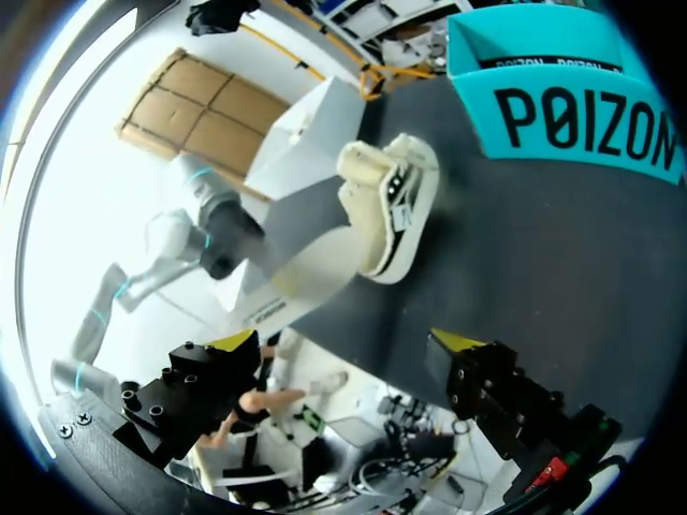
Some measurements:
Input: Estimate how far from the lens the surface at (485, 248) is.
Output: About 0.253 m from the camera.
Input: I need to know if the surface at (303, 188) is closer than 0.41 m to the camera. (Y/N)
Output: N.
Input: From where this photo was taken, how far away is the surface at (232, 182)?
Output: Around 1.323 m.
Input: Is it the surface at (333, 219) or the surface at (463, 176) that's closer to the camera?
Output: The surface at (463, 176) is the nearer one.
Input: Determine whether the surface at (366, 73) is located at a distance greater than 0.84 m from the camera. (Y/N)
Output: Y.
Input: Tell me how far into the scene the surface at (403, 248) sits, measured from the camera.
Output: Somewhere near 0.314 m.
